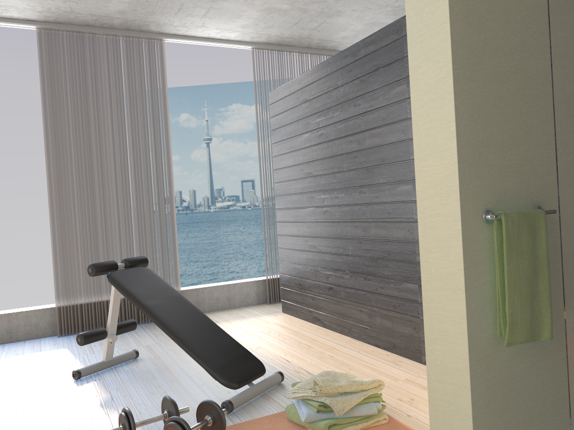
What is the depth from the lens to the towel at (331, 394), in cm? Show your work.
Edge pixels: (288, 397), (384, 385)
Actual size across the view ≈ 46.8 cm
Size in the image = √((384 - 288)² + (397 - 385)²) = 97 px
Focal length ≈ 500 px
Distance = focal length · actual size / size in the image = 500 · 46.8 / 97 = 241.2 cm
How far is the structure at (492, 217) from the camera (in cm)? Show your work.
Edge pixels: (482, 216), (557, 211)
Actual size across the view ≈ 24.5 cm
Size in the image = √((557 - 482)² + (216 - 211)²) = 75 px
Distance = focal length · actual size / size in the image = 500 · 24.5 / 75 = 163.3 cm
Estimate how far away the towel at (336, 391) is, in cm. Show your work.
Edge pixels: (288, 397), (384, 383)
Actual size across the view ≈ 46.2 cm
Size in the image = √((384 - 288)² + (397 - 383)²) = 97 px
Distance = focal length · actual size / size in the image = 500 · 46.2 / 97 = 238.1 cm
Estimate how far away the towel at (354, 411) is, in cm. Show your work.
Edge pixels: (292, 402), (381, 406)
Actual size across the view ≈ 42.6 cm
Size in the image = √((381 - 292)² + (406 - 402)²) = 89 px
Distance = focal length · actual size / size in the image = 500 · 42.6 / 89 = 239.3 cm
